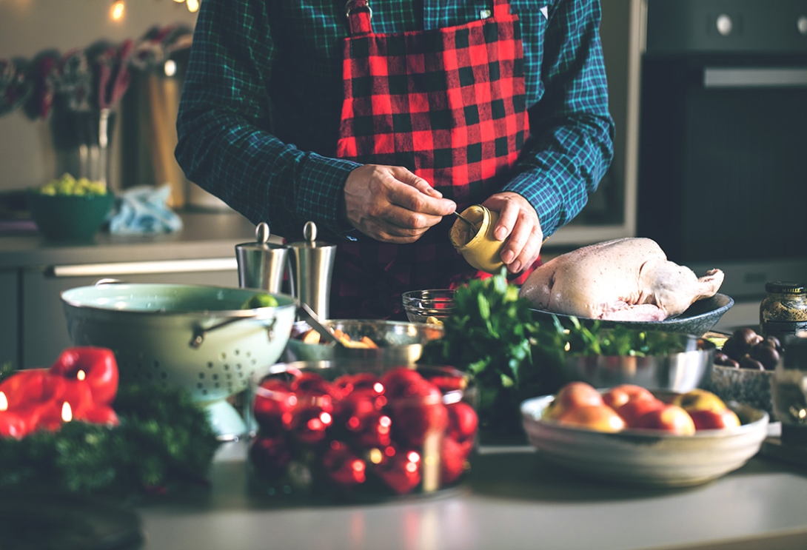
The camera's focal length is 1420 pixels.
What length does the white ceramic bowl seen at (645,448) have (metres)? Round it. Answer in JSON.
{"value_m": 0.2}
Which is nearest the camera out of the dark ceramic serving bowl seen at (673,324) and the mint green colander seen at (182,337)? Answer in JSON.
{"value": "mint green colander"}
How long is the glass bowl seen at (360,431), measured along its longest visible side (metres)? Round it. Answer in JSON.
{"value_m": 0.2}
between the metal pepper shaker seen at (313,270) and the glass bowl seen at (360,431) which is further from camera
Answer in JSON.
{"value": "metal pepper shaker"}
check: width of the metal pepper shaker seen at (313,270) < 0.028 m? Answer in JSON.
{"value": false}
